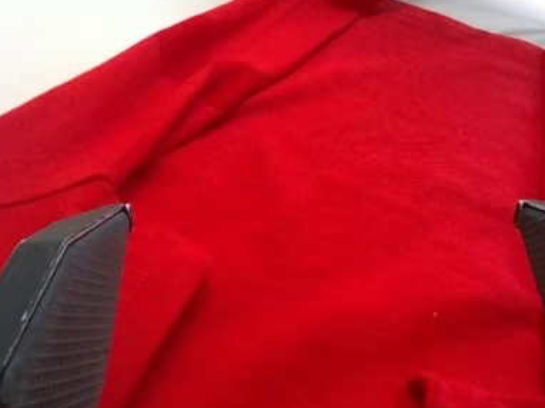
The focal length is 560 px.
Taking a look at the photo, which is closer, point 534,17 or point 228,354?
point 228,354

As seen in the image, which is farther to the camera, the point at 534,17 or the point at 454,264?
the point at 534,17

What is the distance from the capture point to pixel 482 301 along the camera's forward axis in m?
0.19

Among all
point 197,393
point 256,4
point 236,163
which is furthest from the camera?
point 256,4

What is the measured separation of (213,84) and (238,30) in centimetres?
6.3

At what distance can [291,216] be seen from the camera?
208mm

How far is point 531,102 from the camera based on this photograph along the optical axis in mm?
315

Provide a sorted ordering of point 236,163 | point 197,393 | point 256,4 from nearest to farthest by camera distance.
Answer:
1. point 197,393
2. point 236,163
3. point 256,4

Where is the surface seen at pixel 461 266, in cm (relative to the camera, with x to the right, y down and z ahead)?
(6.8, 2.2, 20.5)

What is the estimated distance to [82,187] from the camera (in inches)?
7.70

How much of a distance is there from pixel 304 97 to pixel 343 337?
0.447ft

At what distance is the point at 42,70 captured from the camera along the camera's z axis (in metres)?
0.26

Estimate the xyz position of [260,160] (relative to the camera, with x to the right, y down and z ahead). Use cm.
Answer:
(-0.5, -1.8, 23.0)

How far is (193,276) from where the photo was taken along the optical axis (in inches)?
6.94

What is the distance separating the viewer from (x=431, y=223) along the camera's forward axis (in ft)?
0.72

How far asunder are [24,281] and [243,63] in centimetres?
22.1

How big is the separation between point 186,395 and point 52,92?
0.461 feet

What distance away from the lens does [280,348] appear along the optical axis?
16.4 centimetres

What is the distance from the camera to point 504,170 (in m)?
0.26

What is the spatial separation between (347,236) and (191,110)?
89 mm

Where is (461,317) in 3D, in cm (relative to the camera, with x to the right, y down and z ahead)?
(6.2, 3.7, 18.8)

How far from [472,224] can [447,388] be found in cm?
8.1

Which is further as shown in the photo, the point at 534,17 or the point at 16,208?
the point at 534,17
